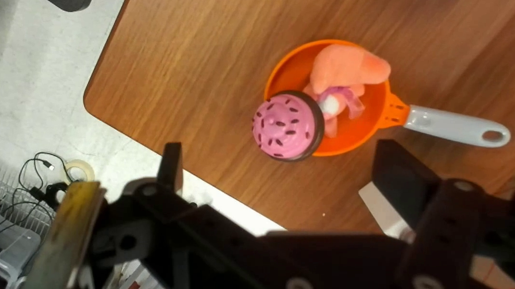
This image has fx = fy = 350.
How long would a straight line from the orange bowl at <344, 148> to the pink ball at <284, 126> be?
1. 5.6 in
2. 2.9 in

2.

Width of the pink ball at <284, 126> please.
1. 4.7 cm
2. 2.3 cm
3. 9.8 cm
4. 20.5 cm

1.

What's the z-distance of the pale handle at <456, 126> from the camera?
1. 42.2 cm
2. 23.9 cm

2.

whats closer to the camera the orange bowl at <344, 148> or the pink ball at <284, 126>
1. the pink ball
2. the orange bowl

1.

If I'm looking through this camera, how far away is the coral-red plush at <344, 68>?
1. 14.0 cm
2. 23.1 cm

2.

